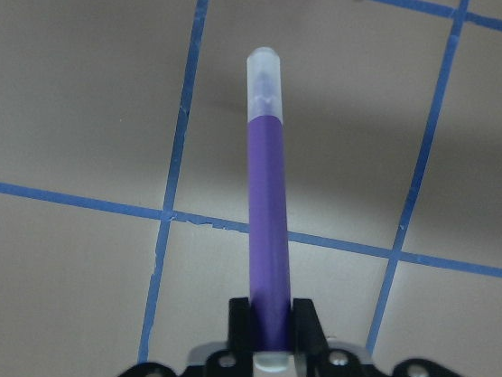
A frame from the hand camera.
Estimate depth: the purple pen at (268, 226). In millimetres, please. I'd say 168 millimetres.
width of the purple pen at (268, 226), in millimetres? About 15 millimetres.
